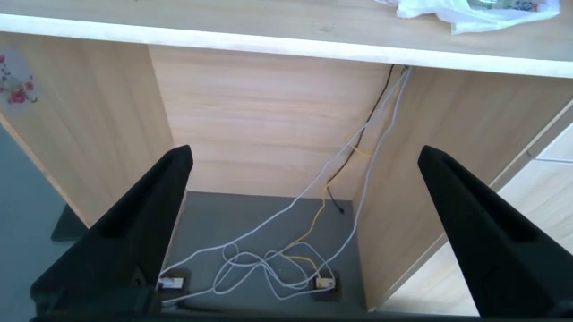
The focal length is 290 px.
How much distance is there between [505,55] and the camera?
0.970 ft

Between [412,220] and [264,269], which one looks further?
[264,269]

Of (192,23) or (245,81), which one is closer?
(192,23)

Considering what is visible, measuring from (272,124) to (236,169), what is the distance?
0.302 meters

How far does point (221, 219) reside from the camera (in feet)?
4.341

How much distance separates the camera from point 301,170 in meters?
1.273

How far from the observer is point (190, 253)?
122.0 cm

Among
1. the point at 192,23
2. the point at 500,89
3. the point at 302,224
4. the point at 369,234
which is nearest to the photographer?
the point at 192,23

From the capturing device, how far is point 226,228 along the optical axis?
1299mm

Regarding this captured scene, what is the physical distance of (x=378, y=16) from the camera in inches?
14.16

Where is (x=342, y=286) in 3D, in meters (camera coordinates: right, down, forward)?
(0.214, 0.471, 1.182)

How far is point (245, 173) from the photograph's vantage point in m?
1.304

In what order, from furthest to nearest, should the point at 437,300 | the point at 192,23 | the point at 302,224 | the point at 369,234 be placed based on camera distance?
1. the point at 302,224
2. the point at 369,234
3. the point at 437,300
4. the point at 192,23

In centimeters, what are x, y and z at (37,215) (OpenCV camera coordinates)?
(-108.5, 20.5, 128.9)

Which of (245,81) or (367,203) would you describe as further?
(367,203)

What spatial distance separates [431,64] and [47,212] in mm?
1584

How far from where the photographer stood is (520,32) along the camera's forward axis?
339mm

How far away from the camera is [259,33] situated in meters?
0.289

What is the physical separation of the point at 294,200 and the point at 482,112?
924 mm

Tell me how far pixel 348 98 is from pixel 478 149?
484mm

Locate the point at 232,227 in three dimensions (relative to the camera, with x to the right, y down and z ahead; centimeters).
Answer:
(-24.2, 26.2, 130.1)

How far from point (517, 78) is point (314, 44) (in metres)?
0.433

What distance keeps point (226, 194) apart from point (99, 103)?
787 millimetres
